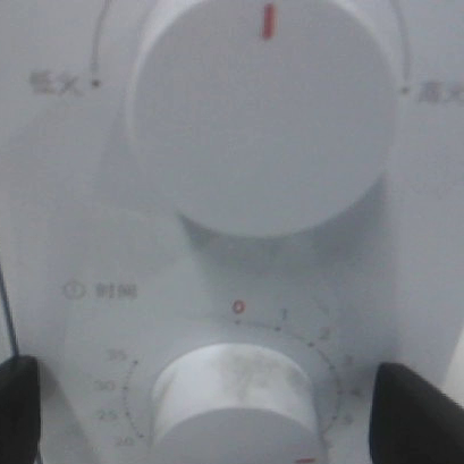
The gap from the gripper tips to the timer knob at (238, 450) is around 14 mm.
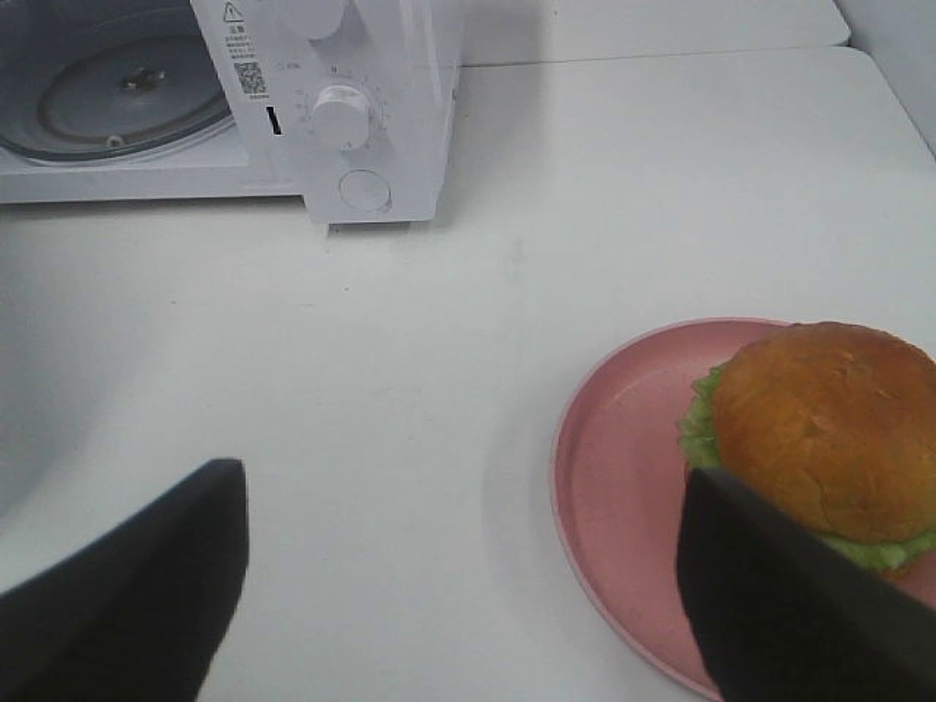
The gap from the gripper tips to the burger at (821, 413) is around 194 mm.
